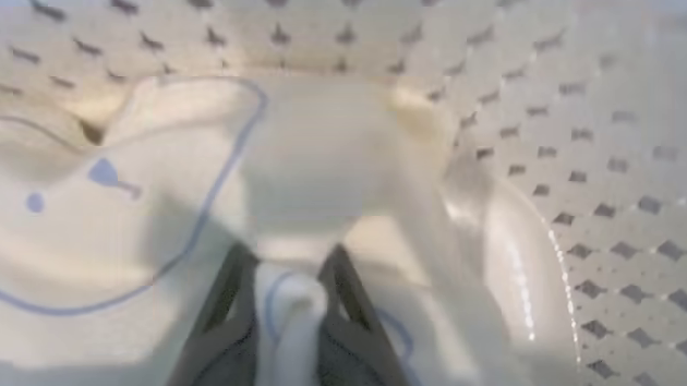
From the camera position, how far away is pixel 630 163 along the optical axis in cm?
11.9

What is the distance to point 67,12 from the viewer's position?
0.100 meters

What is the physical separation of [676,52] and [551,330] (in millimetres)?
89

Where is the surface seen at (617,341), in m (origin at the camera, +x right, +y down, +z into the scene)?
(0.068, 0.037, 0.140)

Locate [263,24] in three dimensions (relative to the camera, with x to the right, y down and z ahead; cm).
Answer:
(-1.6, -3.4, 10.8)

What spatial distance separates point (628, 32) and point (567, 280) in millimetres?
77

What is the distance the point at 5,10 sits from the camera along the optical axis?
0.096m

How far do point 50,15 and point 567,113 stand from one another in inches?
4.37

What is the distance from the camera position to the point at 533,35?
0.354 feet

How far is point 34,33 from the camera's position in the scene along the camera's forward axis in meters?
0.106

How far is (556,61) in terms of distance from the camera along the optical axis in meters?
0.112

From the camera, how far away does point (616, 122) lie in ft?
0.379

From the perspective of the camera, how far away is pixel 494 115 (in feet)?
0.454

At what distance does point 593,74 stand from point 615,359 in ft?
0.246

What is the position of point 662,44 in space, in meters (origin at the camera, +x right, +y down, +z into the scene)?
(0.054, -0.025, 0.096)

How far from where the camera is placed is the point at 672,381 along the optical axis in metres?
0.126
